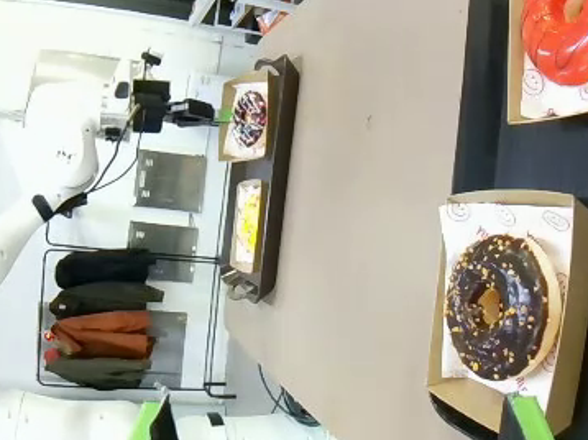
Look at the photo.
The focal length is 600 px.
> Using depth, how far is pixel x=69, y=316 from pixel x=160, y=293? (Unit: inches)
Close to 25.6 in.
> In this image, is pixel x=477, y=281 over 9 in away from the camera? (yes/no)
yes
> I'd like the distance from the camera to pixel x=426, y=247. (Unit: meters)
Pixel x=426, y=247 sits about 0.507 m away.
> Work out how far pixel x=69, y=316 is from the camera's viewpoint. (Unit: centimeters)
Somewhere near 379.4 cm.
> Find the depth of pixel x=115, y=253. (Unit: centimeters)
394.6 cm or so.
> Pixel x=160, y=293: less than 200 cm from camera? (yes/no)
no
